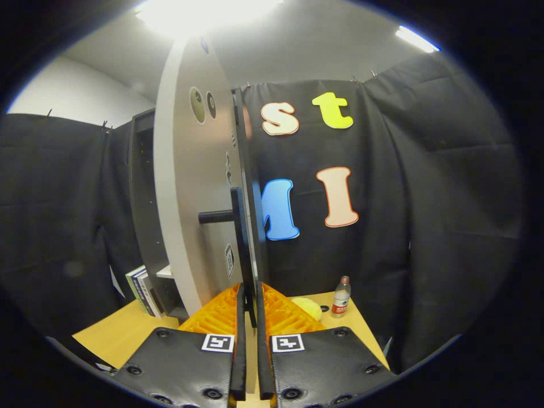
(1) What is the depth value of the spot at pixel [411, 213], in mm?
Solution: Around 741 mm.
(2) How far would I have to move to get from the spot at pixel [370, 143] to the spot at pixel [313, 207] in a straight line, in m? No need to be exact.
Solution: Looks like 0.50 m.
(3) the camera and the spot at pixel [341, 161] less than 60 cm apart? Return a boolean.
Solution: false
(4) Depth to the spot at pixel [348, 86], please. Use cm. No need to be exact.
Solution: About 83 cm from the camera.
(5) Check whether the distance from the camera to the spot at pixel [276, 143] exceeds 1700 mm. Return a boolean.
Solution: false
